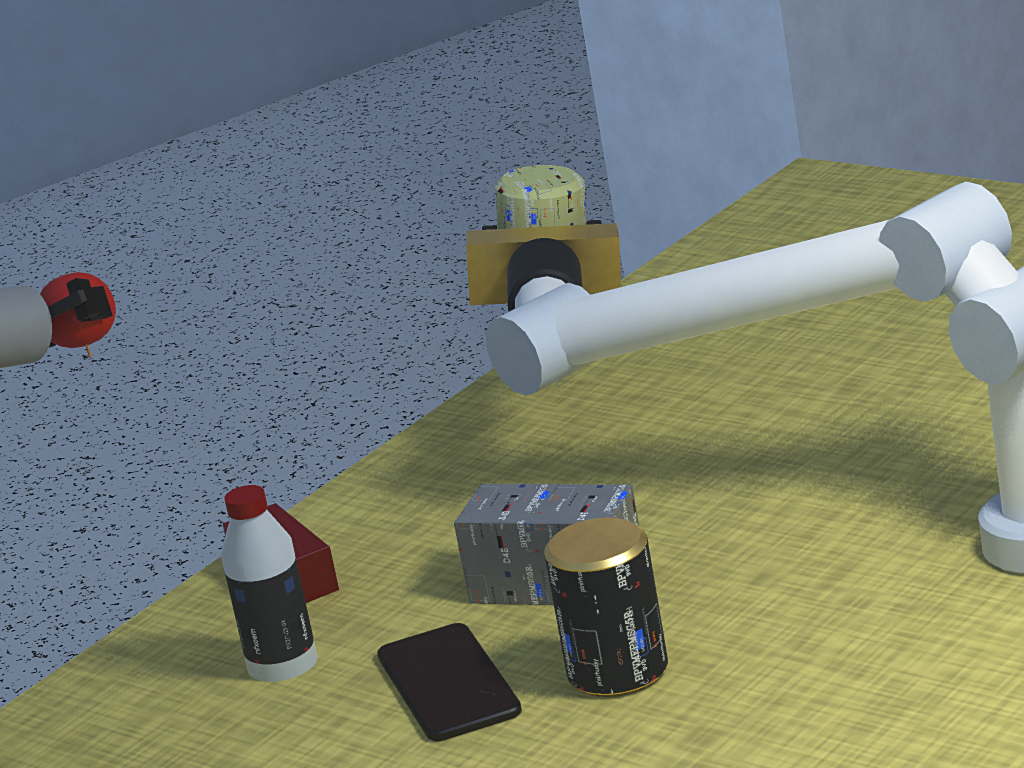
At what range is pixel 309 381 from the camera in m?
4.841

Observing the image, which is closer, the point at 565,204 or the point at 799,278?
the point at 799,278

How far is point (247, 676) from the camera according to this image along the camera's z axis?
2.427m

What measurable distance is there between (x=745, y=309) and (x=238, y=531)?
41.0 centimetres

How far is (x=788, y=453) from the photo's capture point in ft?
8.565

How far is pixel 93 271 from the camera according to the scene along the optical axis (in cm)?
539.5

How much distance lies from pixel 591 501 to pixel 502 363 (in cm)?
14.6

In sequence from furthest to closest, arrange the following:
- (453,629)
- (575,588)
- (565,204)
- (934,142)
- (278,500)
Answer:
(278,500) > (934,142) > (565,204) > (453,629) > (575,588)

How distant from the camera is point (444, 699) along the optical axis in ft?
7.645

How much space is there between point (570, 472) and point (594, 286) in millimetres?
154

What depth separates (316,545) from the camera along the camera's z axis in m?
2.515

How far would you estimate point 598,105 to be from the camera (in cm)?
373.2

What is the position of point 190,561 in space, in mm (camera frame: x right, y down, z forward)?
(-435, 240, 4369)

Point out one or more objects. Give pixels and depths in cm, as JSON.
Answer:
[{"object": "can", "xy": [606, 606], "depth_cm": 227.4}, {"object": "phone", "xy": [448, 682], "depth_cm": 235.1}]

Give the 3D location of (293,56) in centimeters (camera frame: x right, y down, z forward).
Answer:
(-40.7, -61.0, 601.4)

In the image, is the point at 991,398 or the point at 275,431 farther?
the point at 275,431

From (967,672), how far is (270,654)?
1.701 feet

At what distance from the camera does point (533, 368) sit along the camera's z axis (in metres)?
2.480
